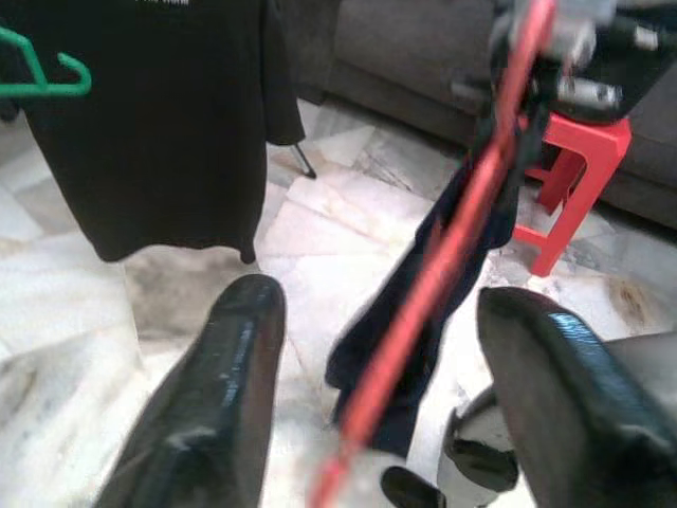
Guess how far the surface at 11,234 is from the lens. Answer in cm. Around 102.2 centimetres
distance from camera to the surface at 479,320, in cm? Around 10.5 centimetres
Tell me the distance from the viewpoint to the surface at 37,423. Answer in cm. Around 79.4 centimetres
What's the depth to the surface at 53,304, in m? Around 0.935 metres
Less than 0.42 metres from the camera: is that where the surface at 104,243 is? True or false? False
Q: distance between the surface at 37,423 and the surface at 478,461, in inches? Around 31.0 inches
